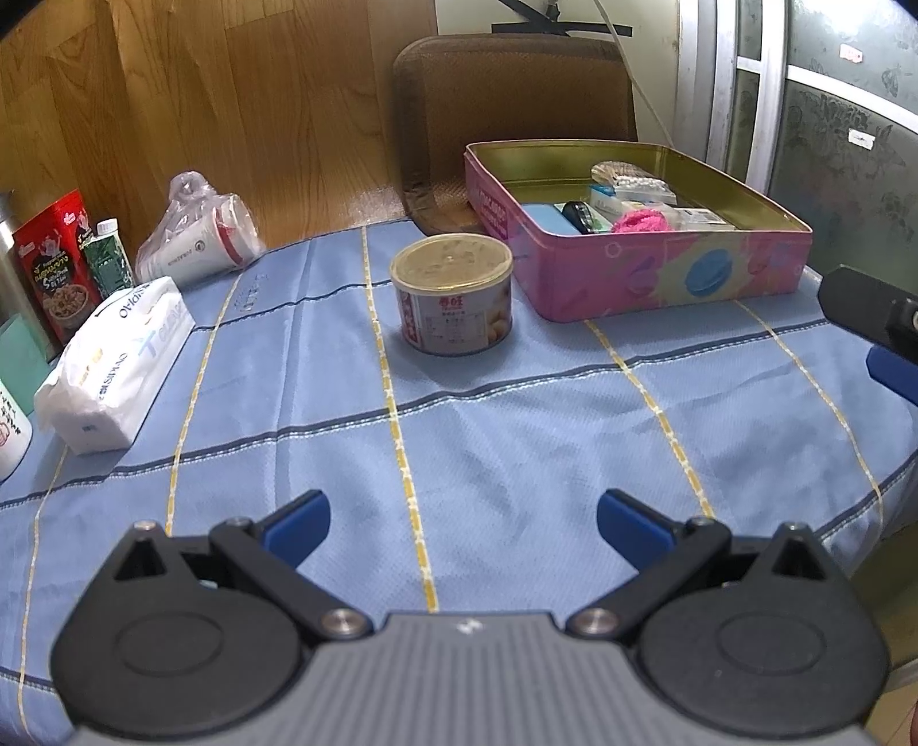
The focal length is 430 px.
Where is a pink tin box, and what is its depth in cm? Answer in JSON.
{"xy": [660, 275], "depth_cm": 28.5}
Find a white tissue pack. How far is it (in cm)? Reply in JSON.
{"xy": [115, 362], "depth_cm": 23.7}
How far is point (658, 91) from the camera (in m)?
0.518
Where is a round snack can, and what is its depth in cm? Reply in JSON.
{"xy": [451, 292], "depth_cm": 24.6}
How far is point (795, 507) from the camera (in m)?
0.182
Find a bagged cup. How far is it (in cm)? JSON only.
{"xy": [198, 234], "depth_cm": 38.8}
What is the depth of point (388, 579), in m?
0.178
